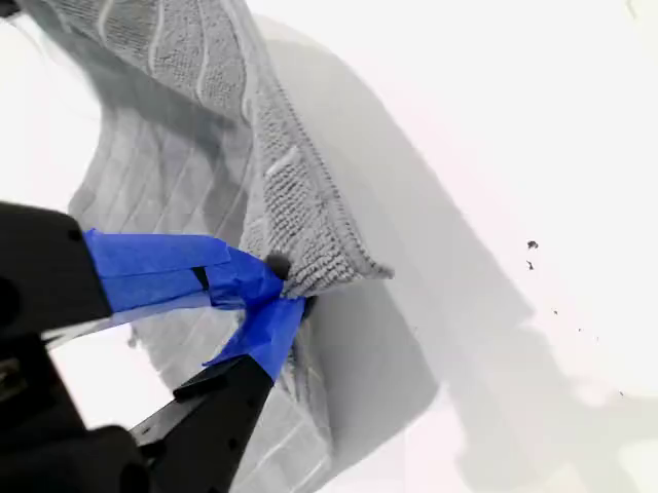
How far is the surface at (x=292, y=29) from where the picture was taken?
Approximately 22.4 centimeters.
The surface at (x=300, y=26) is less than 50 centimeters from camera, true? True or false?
true
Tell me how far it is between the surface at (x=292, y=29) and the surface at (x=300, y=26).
I get 0.5 centimeters.
